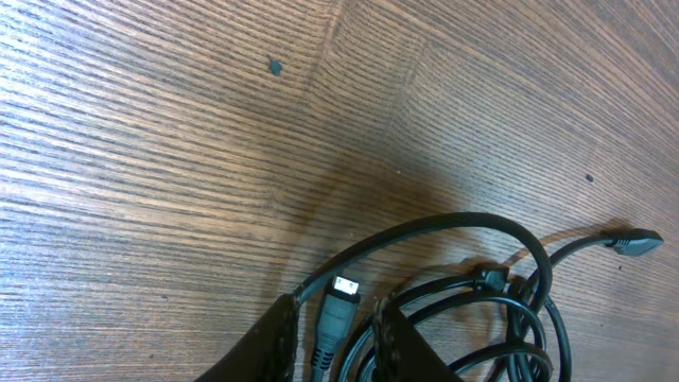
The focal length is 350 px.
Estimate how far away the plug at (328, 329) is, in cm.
14.2
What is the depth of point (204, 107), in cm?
10.9
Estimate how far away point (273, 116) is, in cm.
11.8
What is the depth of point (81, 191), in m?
0.10
